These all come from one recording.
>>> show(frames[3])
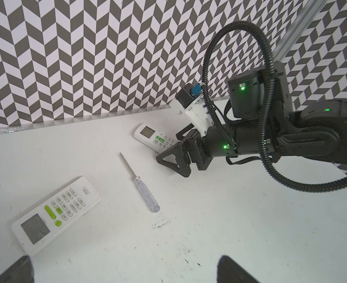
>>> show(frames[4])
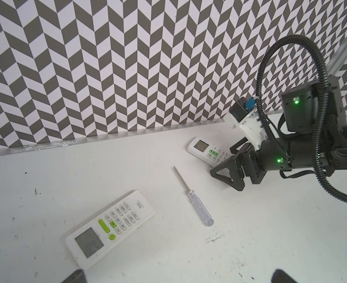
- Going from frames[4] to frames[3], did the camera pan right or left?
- right
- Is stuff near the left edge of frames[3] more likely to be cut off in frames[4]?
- no
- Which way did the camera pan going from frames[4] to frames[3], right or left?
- right
